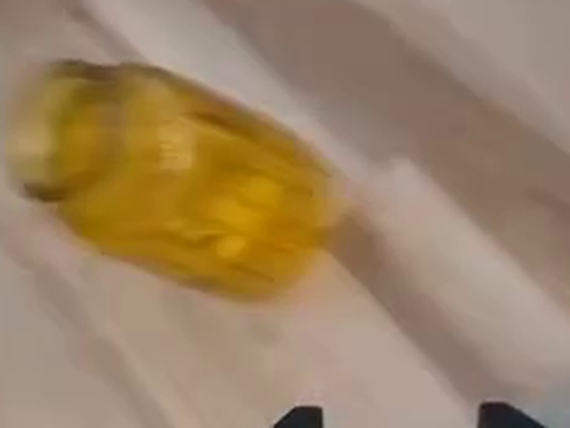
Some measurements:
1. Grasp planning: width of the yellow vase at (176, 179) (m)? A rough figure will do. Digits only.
0.05
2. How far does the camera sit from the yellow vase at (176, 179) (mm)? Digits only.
206
